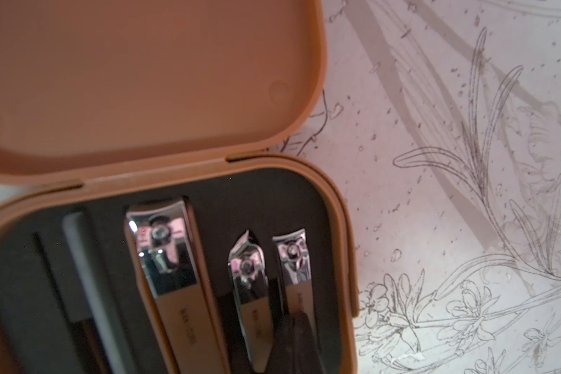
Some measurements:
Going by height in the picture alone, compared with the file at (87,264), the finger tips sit lower.
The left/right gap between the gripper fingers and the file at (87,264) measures 0.06m left.
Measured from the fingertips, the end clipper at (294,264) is 0.03m away.
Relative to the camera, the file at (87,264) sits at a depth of 0.07m.
